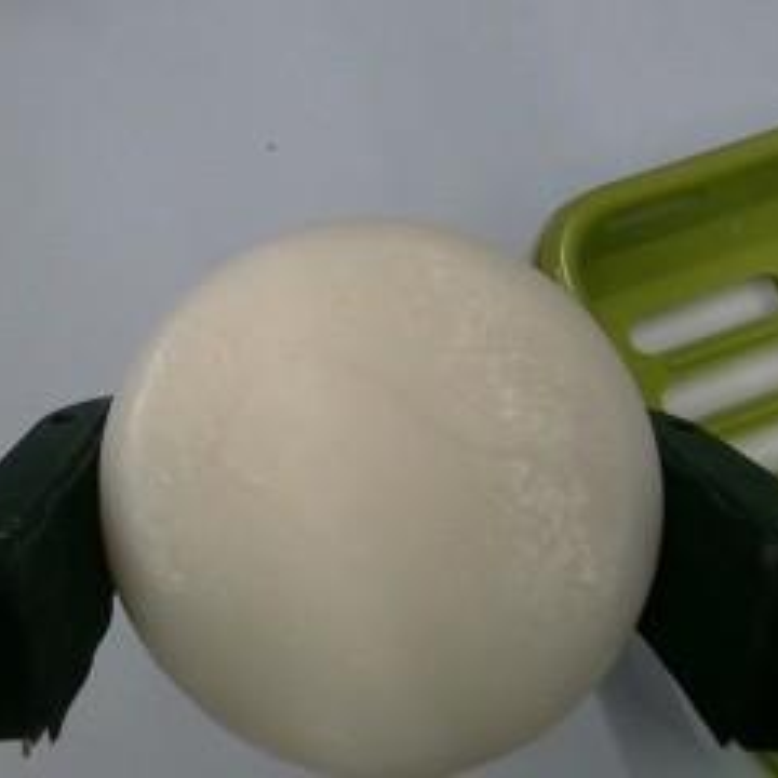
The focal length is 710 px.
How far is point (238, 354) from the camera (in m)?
0.069
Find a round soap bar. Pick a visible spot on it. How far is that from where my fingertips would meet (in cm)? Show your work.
Where the fingertips would meet: at (346, 429), depth ≈ 11.2 cm
Round soap bar: at (380, 461), depth ≈ 6.3 cm
Forward = object depth - fingertip depth = 6.3 - 11.2 = -4.9 cm
Right of the fingertips ≈ -0.1 cm
Down from the fingertips ≈ 0.0 cm
Straight-line distance = √(forward² + right² + down²) = √((-4.9)² + (-0.1)² + 0.0²) = 4.9 cm
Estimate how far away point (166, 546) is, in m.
0.065
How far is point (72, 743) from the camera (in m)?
0.157
